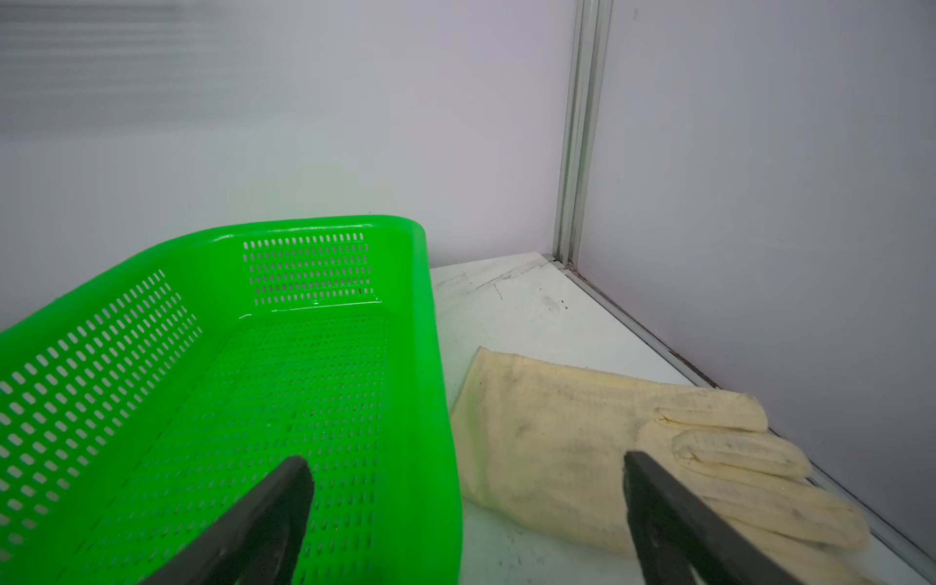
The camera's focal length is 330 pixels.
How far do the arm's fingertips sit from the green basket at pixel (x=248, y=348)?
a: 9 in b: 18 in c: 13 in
c
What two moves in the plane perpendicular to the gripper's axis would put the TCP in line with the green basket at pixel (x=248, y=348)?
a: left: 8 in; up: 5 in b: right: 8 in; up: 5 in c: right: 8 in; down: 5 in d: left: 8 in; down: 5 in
d
